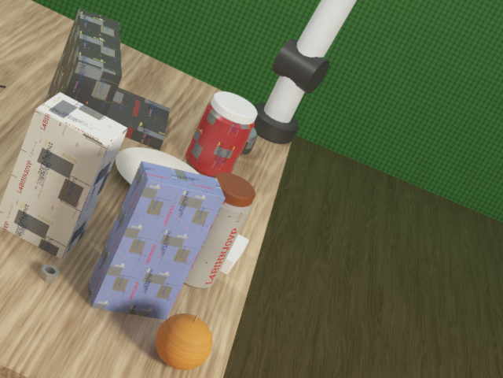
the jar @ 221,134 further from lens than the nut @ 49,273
Yes.
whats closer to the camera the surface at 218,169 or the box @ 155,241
It looks like the box @ 155,241 is nearer.
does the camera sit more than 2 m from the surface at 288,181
Yes.
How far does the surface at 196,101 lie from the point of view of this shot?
1.79 m or so.
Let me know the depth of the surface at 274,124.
About 1.76 m from the camera.
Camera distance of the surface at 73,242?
The surface at 73,242 sits about 1.25 m away.
